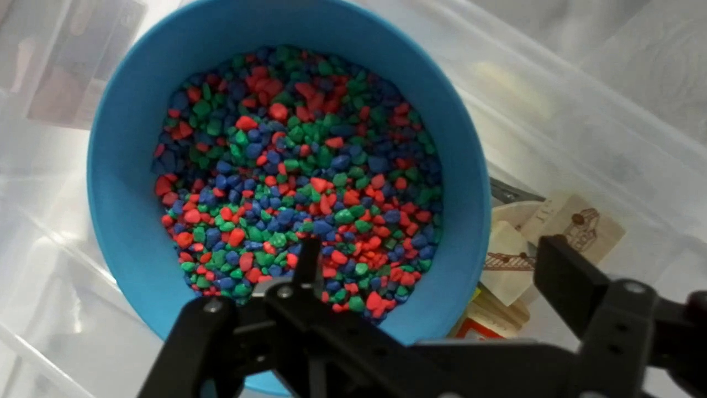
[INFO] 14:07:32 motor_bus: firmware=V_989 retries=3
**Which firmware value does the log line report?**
The log line reports firmware V_989.

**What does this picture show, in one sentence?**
It shows a view from above of a blue container of multicoloured pebbles inside a clear plastic bin, with a black gripper in the foreground.

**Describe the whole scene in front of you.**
A round blue container filled with small red, green and blue pebbles sits in a clear plastic bin. To its right are some flat, pale pieces with brown printed designs. Black gripper parts reach in from the bottom and right of the view.

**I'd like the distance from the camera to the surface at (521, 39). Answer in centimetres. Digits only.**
22.9

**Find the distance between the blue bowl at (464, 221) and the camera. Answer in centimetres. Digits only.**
17.1

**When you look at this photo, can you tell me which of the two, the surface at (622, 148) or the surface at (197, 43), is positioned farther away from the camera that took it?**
surface at (622, 148)

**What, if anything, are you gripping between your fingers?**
Nothing that can be seen.

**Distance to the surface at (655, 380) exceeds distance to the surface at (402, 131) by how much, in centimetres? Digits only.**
4.5

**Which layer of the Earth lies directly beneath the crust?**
The mantle

